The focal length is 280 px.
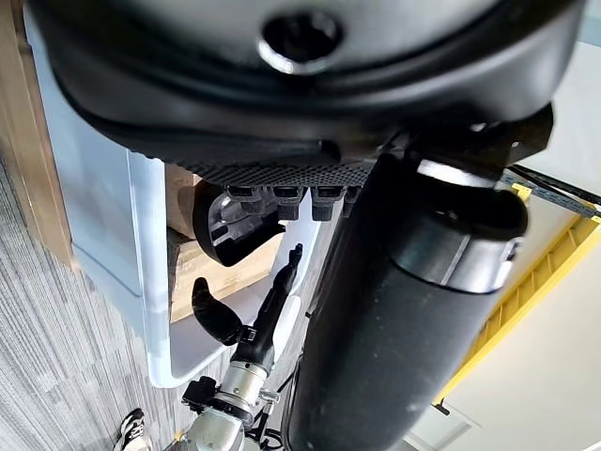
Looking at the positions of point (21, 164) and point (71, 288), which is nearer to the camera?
point (21, 164)

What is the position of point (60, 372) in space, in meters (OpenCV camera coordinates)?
(-0.683, 0.365, 0.762)

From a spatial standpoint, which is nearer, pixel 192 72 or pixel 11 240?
pixel 192 72

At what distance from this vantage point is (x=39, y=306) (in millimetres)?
639

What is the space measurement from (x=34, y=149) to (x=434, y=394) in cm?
64.5

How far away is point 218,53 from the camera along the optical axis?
45mm

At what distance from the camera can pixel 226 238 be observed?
48.4 cm

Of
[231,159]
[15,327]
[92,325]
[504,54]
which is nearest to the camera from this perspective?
[504,54]

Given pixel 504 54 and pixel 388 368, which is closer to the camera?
pixel 504 54

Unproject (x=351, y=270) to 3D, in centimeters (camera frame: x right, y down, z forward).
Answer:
(0.9, 0.8, 7.0)

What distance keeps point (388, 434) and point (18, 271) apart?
2.567 ft

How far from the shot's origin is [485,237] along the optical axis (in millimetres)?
54

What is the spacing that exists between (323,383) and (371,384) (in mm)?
14

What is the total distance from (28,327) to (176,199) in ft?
1.81

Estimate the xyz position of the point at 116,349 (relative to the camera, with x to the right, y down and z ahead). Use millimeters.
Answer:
(-626, 356, 905)

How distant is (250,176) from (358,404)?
0.08 metres

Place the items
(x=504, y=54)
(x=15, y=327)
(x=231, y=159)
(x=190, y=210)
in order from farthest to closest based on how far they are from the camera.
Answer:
(x=15, y=327) → (x=190, y=210) → (x=231, y=159) → (x=504, y=54)

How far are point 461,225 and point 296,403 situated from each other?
7.9 cm

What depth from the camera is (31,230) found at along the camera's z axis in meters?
0.56

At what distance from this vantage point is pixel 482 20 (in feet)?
0.13

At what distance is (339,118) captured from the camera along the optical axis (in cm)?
5.2

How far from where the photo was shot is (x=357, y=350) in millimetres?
74

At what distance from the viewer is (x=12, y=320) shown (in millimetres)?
601
